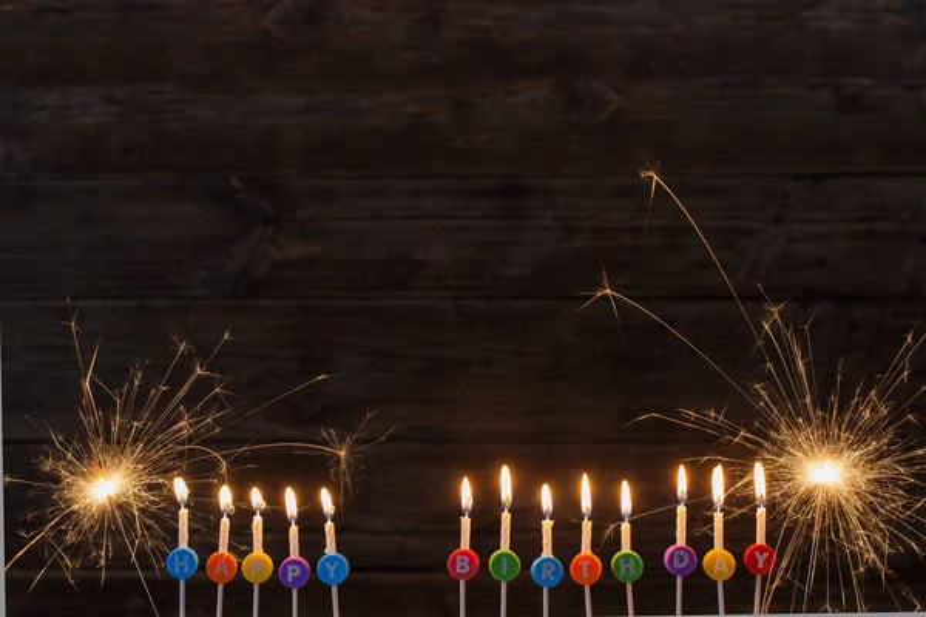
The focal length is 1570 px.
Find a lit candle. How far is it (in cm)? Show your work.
Location: (585, 514)
Endpoints: (585, 474), (587, 552)
Size in pixels = √((587 − 585)² + (552 − 474)²) = 78 px
Physical size ≈ 3.8 cm
Distance from the camera = focal length × physical size ÷ size in pixels = 1570 × 3.8 ÷ 78 = 76.5 cm
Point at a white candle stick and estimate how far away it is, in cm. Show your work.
Location: (760, 528)
Endpoints: (757, 614), (760, 463)
Size in pixels = √((760 − 757)² + (614 − 463)²) = 151 px
Physical size ≈ 7.5 cm
Distance from the camera = focal length × physical size ÷ size in pixels = 1570 × 7.5 ÷ 151 = 78.0 cm
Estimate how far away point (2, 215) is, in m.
0.94
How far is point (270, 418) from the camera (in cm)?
93.9
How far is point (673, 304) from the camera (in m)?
0.93
